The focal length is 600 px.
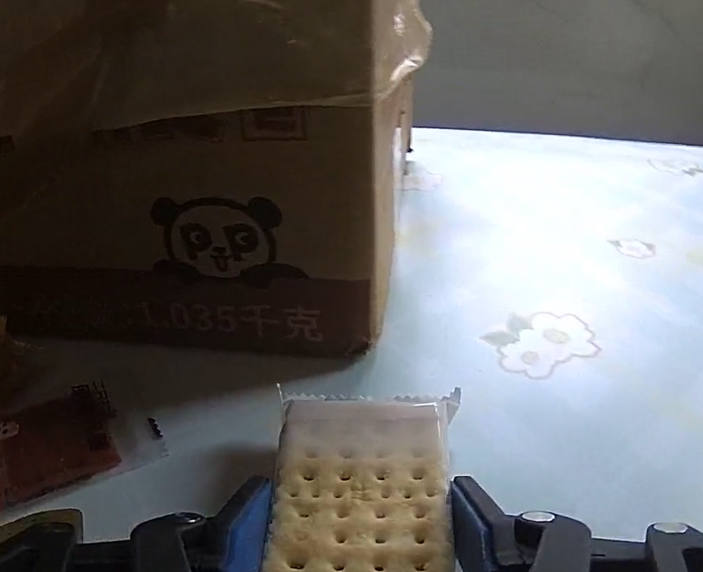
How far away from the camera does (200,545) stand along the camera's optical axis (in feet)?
0.293

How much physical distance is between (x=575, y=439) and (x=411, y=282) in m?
0.104

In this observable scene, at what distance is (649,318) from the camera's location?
0.229 metres

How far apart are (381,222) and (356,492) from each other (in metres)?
0.097

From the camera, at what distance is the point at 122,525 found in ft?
0.522

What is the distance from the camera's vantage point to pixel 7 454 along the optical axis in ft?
0.571

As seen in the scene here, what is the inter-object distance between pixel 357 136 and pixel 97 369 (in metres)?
0.132

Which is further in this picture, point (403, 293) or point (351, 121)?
point (403, 293)

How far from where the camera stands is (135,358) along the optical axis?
22.2 cm

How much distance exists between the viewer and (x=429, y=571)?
0.107m

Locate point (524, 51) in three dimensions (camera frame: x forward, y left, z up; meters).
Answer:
(1.369, -0.419, 0.582)

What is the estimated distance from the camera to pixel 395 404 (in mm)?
148

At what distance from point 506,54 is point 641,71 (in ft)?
1.201

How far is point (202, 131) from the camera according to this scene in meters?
0.176

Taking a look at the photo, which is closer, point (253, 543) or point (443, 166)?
point (253, 543)

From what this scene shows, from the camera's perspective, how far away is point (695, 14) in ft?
4.132

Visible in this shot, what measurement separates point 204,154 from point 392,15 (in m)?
0.072

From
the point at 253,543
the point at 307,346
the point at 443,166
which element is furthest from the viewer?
the point at 443,166

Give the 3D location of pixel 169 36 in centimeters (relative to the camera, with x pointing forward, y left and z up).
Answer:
(15.7, 5.1, 7.2)

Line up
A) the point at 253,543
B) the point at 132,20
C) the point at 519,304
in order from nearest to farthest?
the point at 253,543 → the point at 132,20 → the point at 519,304

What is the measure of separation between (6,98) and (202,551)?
16.3 cm

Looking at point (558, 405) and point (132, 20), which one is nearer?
point (132, 20)

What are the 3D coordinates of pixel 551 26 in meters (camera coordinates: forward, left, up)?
(1.326, -0.480, 0.641)
